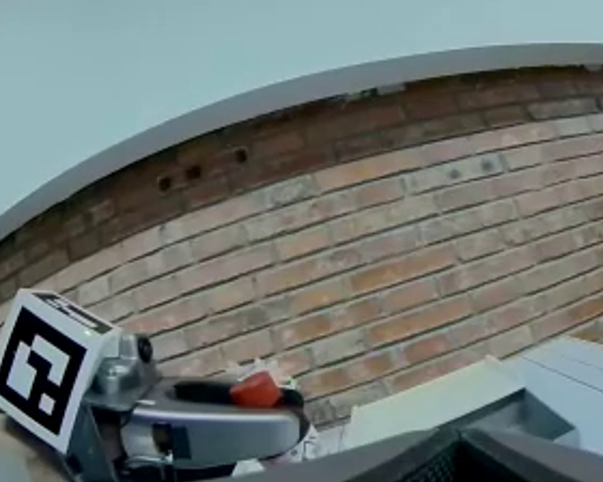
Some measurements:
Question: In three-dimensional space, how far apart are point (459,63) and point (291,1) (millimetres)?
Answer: Estimated: 399 millimetres.

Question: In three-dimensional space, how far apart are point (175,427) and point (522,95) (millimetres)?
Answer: Estimated: 924 millimetres.

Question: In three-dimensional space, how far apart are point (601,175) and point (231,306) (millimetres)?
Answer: Estimated: 977 millimetres.

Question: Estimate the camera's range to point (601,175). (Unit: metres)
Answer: Somewhere near 0.593 metres.

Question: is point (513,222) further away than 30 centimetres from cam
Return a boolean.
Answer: True

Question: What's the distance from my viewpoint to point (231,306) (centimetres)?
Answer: Looks like 75.7 centimetres.

